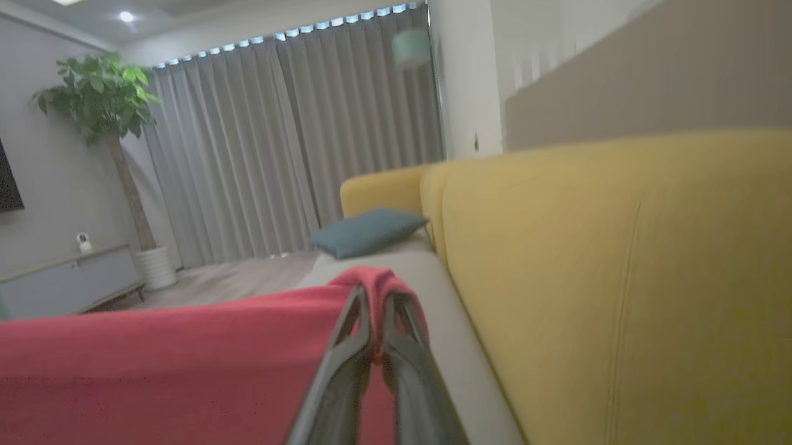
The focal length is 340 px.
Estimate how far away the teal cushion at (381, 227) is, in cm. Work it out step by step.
Real size ≈ 48.6 cm
Endpoints: (321, 249), (418, 215)
Size in pixels = √((418 - 321)² + (249 - 215)²) = 103 px
Distance = focal length × real size / size in pixels = 340 × 48.6 / 103 = 160.4 cm
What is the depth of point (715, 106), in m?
0.469
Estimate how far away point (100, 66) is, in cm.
264.6
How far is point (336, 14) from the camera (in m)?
3.109
